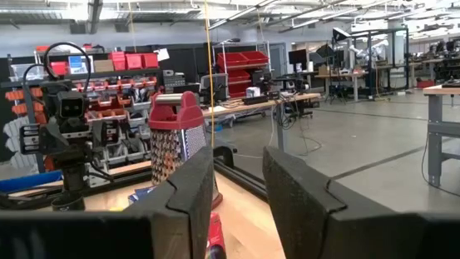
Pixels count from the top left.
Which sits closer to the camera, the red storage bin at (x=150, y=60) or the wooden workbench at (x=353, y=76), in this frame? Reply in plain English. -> Of the red storage bin at (x=150, y=60) and the wooden workbench at (x=353, y=76), nearest the camera position is the red storage bin.
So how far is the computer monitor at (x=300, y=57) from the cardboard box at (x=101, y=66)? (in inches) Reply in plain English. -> The Euclidean distance from the computer monitor at (x=300, y=57) to the cardboard box at (x=101, y=66) measures 153.5 inches.
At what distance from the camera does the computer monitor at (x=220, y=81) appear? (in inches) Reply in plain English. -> The computer monitor at (x=220, y=81) lies at roughly 135.6 inches from the camera.
